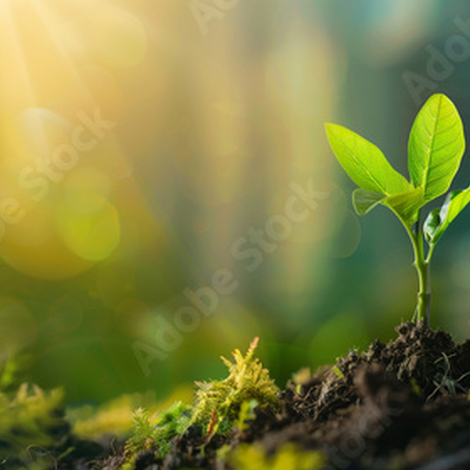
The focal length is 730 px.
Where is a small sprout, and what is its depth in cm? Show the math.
Pixel: (422, 183)
Endpoints: (422, 108), (428, 324)
Span in the image = √((428 − 422)² + (324 − 108)²) = 216 px
Physical span ≈ 8.2 cm
Distance from the camera = focal length × physical span / span in the image = 730 × 8.2 / 216 = 27.7 cm
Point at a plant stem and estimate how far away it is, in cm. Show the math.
Pixel: (422, 276)
Endpoints: (417, 222), (427, 324)
Span in the image = √((427 − 417)² + (324 − 222)²) = 102 px
Physical span ≈ 3.8 cm
Distance from the camera = focal length × physical span / span in the image = 730 × 3.8 / 102 = 27.2 cm
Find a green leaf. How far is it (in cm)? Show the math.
Pixel: (435, 146)
Endpoints: (430, 200), (442, 94)
Span in the image = √((442 − 430)² + (200 − 94)²) = 107 px
Physical span ≈ 4.0 cm
Distance from the camera = focal length × physical span / span in the image = 730 × 4.0 / 107 = 27.3 cm
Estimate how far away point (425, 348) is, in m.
0.252
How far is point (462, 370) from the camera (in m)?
0.252
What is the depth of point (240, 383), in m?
0.266
